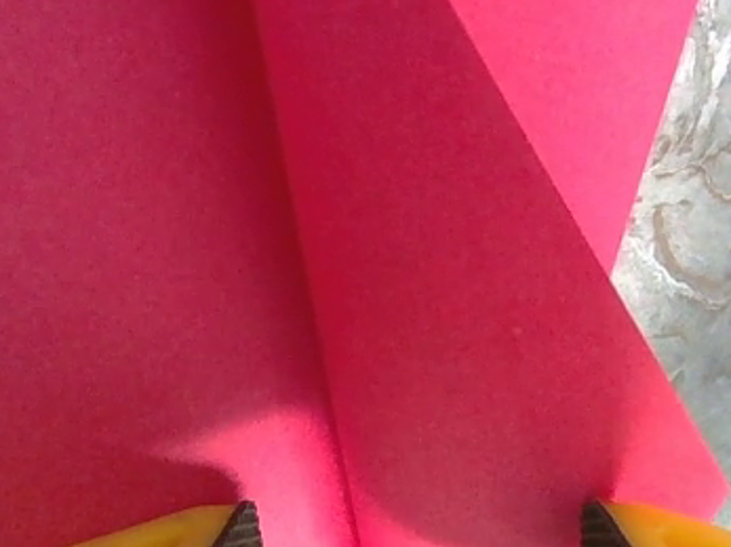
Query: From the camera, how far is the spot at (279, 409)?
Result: Estimated at 0.088 m.
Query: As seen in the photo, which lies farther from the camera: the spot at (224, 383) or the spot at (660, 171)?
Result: The spot at (660, 171), it's more distant.
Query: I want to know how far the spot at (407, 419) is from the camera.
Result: Somewhere near 0.089 m.
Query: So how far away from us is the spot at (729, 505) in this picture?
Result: Its depth is about 0.236 m.
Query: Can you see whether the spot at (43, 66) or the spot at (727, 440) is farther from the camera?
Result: The spot at (727, 440).
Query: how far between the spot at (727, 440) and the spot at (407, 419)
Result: Looks like 0.154 m.
